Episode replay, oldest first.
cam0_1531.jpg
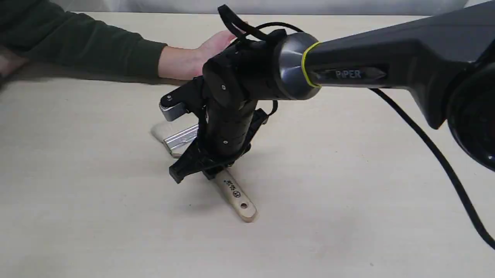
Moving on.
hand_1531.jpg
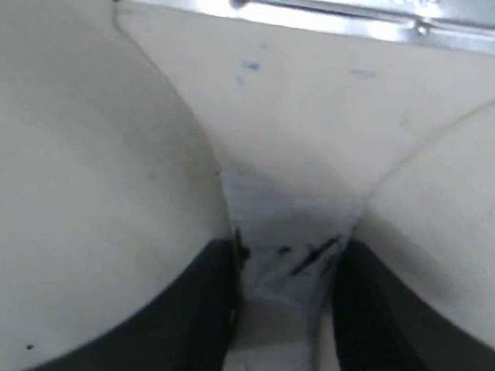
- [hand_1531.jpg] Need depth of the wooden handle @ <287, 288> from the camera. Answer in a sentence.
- It's 11.0cm away.
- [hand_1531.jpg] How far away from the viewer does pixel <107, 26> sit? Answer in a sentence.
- Pixel <107, 26> sits about 10.3cm away.
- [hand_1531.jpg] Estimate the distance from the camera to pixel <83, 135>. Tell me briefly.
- 10.9cm.
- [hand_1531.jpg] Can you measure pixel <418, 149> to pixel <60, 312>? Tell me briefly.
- Best guess: 9.5cm.
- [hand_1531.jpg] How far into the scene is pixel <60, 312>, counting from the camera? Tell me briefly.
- About 11.9cm.
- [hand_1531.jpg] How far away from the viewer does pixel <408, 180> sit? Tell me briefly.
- Looks like 10.3cm.
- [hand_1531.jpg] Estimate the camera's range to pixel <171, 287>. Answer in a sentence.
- It's roughly 9.2cm from the lens.
